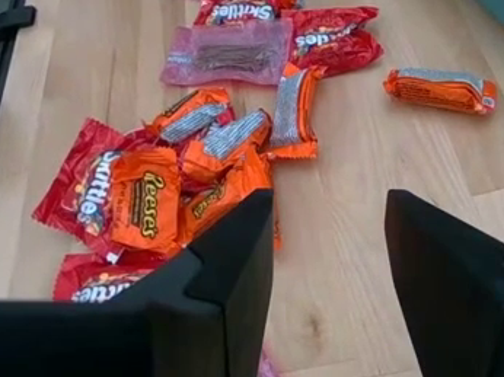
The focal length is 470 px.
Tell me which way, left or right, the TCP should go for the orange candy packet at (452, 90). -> right
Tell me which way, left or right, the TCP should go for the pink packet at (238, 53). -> left
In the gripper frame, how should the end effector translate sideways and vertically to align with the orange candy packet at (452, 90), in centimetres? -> right 10.2 centimetres, down 3.7 centimetres
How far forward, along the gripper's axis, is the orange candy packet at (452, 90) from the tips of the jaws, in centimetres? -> approx. 21.3 centimetres
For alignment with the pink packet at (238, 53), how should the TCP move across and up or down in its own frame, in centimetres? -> left 5.4 centimetres, down 2.9 centimetres
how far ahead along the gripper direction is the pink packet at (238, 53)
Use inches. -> approx. 11.7 inches
